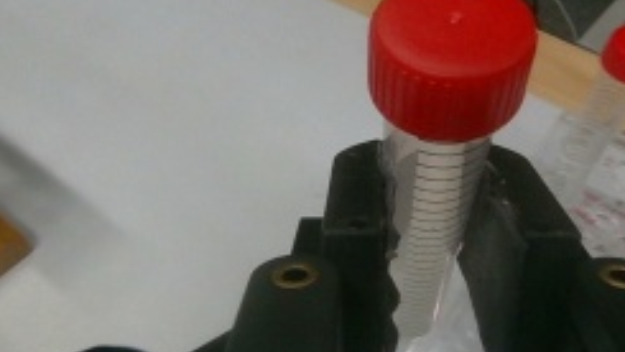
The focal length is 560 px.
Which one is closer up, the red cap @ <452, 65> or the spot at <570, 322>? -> The red cap @ <452, 65>.
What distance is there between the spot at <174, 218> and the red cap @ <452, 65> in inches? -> 10 inches.
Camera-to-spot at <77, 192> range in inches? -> 12 inches.
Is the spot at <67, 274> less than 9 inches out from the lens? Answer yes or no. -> No.
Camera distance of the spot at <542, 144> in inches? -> 12 inches.
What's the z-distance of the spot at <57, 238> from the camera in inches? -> 11 inches.
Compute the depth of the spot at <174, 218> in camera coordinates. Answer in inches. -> 12 inches.
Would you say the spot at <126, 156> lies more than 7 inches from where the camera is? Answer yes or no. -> Yes.
